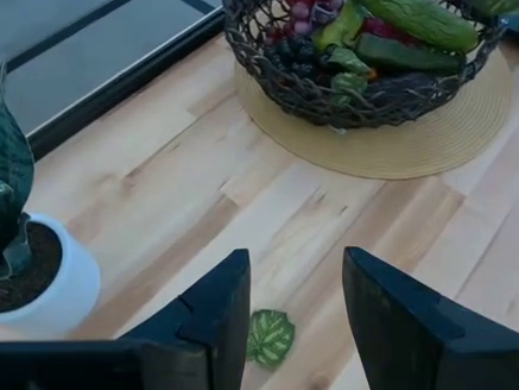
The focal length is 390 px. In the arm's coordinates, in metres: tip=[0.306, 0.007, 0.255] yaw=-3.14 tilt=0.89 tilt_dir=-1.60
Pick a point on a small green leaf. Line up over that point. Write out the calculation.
Small green leaf: pixel (266, 337)
Where the gripper would land: (260, 377)
Offset right in the picture ≈ 0.004 m
Offset up in the picture ≈ 0.031 m
Picture right, in the arm's axes = (cos(yaw), sin(yaw)) = (cos(-3.14), sin(-3.14)) = (-1.000, -0.002)
Picture up, in the arm's axes = (-sin(yaw), cos(yaw)) = (0.002, -1.000)
Move = offset right × picture right + offset up × picture up = 0.004 × (-1.000, -0.002) + 0.031 × (0.002, -1.000) = (-0.004, -0.031) m
Goal = tip + move = (0.306, 0.007) + (-0.004, -0.031) = (0.302, -0.024) m
Length of the move = √((-0.004)² + (-0.031)²) = 0.031 m
Lined up before moving (within 0.02 m)? 0.031 ≥ 0.02, so no
